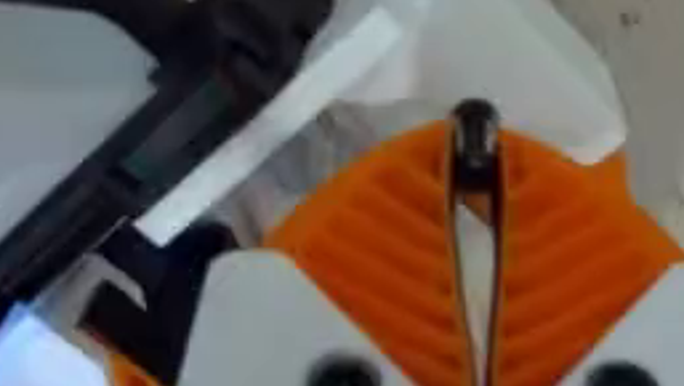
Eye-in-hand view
- how much further is the surface at (115,347) than the surface at (517,187) from the cam
Use centimeters.
= 7.7
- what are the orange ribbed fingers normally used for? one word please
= gripping
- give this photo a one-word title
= closeup
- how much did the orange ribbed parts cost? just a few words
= can't tell from the photo
- Find the distance between the surface at (163,57) and the camera. Use centimeters.
= 19.4
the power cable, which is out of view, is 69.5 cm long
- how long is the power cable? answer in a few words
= 69.5 cm long
- Let me know the depth of the small dark screw at (475,131). Use centimeters.
= 19.4
